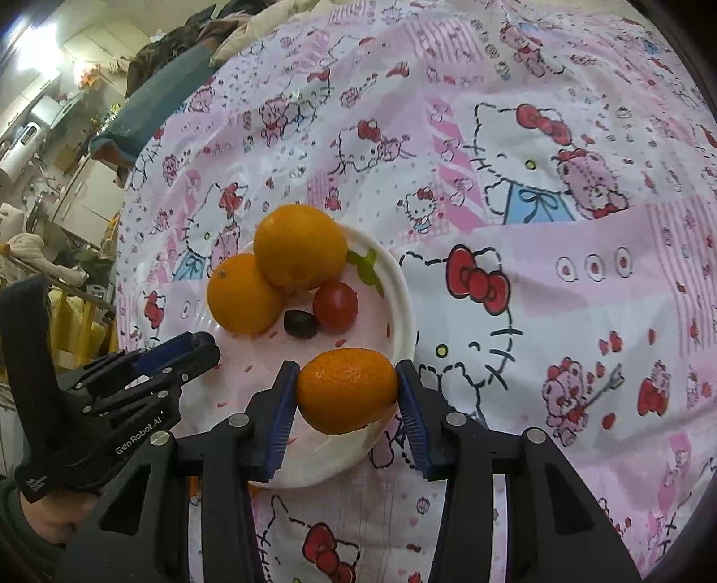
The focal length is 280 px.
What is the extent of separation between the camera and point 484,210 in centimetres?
16.0

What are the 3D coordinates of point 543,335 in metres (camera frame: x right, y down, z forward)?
(0.104, 0.020, 0.120)

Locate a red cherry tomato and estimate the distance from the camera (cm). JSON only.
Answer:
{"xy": [335, 306], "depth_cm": 17.7}

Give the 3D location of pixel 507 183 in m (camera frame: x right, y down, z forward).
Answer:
(0.112, -0.080, 0.158)

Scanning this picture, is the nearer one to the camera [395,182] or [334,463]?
[334,463]

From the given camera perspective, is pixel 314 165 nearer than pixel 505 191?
No

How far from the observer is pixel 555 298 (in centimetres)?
12.2

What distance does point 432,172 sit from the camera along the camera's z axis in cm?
19.1

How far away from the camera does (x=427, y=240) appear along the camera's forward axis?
17.4cm

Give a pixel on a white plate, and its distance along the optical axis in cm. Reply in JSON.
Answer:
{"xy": [403, 314], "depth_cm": 15.3}

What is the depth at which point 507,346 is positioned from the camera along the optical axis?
0.13m

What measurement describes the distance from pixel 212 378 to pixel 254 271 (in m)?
0.10

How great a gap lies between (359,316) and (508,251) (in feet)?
0.34

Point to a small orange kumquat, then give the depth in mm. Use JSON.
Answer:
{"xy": [347, 389], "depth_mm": 96}

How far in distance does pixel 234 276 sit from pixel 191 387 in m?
0.13

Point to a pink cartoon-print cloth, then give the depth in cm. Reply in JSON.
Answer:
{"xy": [559, 268], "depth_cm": 12.6}

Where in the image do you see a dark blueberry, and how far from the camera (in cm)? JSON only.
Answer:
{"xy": [300, 323], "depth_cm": 19.0}

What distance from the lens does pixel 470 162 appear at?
178 mm

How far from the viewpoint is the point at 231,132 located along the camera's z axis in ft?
0.98

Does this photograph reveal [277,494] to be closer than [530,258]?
No

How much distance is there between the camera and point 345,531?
132mm

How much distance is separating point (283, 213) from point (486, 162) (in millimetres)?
153
